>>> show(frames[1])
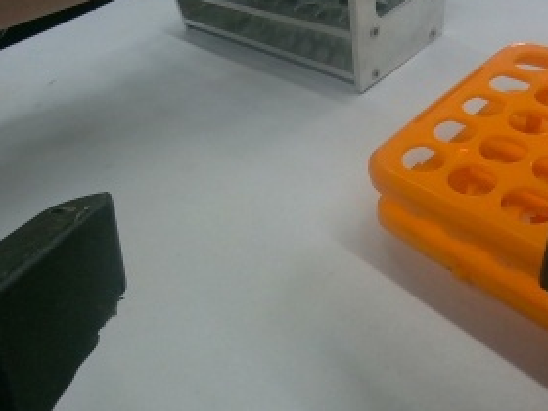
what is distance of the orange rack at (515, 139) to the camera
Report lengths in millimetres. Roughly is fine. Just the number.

168

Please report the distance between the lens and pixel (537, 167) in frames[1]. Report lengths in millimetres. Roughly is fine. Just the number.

157

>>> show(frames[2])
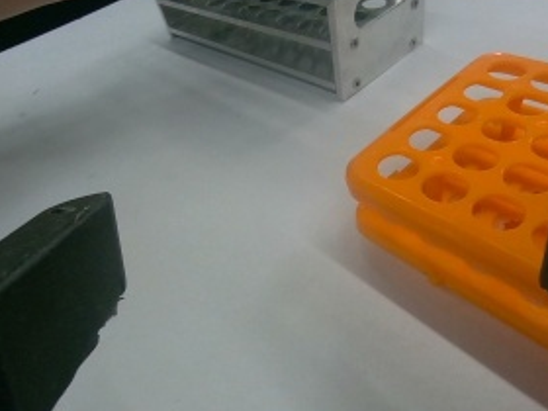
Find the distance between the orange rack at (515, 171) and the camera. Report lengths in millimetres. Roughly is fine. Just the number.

162

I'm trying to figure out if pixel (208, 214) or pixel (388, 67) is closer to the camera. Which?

pixel (208, 214)

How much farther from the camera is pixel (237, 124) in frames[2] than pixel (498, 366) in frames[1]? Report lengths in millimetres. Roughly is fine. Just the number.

159

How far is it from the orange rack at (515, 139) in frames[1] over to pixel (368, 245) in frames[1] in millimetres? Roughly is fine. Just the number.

81

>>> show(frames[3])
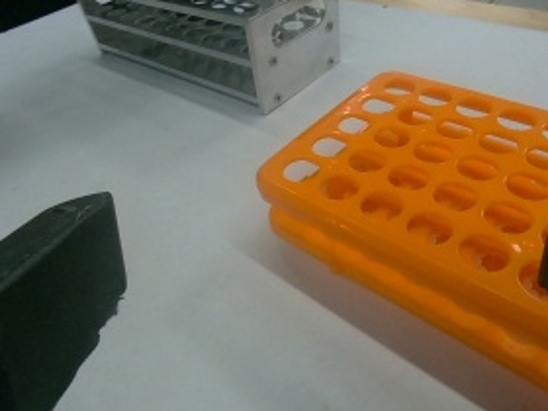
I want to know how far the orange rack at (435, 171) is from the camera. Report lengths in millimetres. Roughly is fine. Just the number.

188

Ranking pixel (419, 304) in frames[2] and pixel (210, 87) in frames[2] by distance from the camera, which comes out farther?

pixel (210, 87) in frames[2]

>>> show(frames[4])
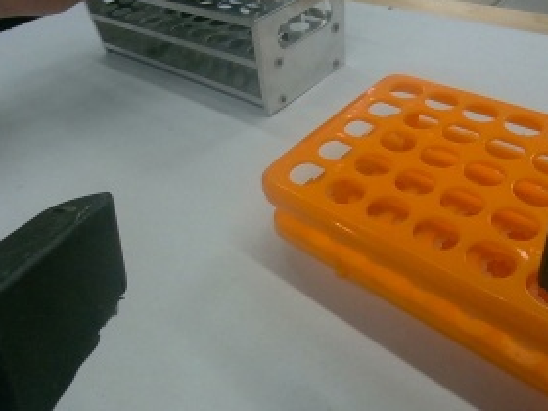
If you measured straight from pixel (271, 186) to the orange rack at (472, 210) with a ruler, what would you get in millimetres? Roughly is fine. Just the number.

90

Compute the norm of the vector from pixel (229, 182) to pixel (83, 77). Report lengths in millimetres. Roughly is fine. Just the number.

240

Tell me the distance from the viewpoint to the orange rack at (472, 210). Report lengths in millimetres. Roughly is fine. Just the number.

174

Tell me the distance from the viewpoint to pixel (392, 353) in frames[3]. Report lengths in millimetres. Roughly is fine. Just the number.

181

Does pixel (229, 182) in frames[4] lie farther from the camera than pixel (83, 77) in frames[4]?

No.

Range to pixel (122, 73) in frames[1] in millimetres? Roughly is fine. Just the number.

408

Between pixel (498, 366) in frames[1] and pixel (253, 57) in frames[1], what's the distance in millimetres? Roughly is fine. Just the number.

308

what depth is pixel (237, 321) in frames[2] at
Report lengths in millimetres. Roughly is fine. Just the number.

199

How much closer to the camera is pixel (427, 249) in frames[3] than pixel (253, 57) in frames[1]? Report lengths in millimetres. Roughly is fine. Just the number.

216

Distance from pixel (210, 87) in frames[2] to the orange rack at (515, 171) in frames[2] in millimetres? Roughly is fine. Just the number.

264

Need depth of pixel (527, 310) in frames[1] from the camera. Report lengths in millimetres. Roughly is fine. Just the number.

151

